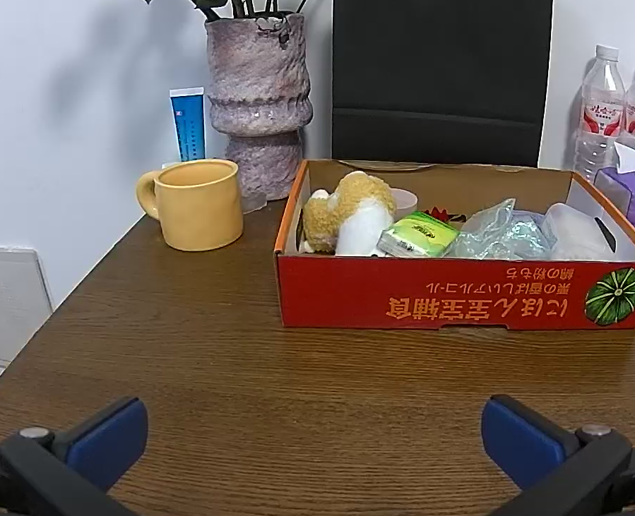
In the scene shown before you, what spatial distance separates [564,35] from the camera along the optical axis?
0.625 meters

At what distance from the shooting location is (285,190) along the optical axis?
687 mm

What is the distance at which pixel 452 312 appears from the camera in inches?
16.50

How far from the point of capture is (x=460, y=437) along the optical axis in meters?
0.327

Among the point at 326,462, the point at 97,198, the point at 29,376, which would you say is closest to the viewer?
the point at 326,462

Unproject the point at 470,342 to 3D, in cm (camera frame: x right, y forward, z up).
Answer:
(12.6, 41.7, -6.8)

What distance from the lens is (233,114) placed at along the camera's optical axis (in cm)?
62.4

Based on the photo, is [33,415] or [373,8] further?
[373,8]

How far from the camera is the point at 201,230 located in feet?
1.829

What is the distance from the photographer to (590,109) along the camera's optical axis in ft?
2.042

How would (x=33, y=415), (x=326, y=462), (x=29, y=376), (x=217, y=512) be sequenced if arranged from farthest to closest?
(x=29, y=376) > (x=33, y=415) > (x=326, y=462) > (x=217, y=512)

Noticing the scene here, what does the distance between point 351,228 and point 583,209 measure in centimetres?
29.1

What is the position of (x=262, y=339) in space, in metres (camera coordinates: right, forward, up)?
(-0.045, 0.428, -0.067)

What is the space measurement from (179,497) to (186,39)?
2.080ft

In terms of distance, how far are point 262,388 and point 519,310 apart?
21.7 centimetres

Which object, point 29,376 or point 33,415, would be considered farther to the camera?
point 29,376

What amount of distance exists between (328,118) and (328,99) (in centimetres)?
2.6

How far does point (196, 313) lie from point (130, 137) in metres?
0.452

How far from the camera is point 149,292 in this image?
49.7cm

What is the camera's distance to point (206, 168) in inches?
23.75

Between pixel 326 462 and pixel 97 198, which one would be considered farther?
pixel 97 198

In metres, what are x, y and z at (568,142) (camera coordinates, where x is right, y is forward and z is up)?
(0.365, 0.696, 0.170)

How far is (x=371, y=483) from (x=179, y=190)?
1.180 ft
